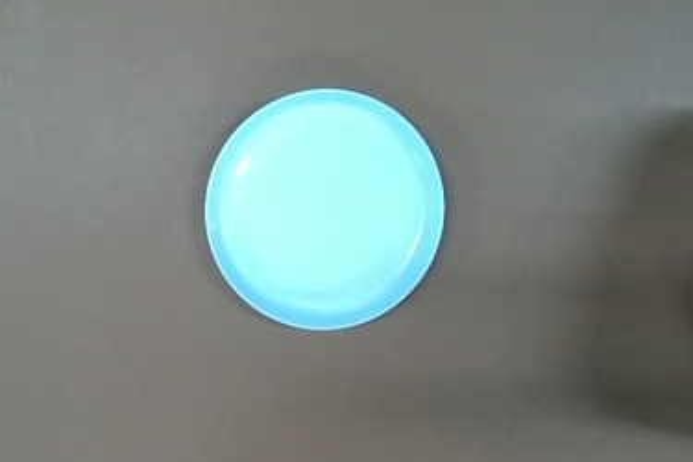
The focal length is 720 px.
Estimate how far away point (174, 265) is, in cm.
59.1
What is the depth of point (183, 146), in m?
0.57
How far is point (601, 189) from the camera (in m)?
0.56
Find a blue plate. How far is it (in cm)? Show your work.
Location: (322, 193)
Edges: (239, 295), (410, 124)
Size in pixels = √((410 − 239)² + (295 − 124)²) = 242 px
Real size ≈ 18.7 cm
Distance = focal length × real size ÷ size in pixels = 720 × 18.7 ÷ 242 = 55.6 cm
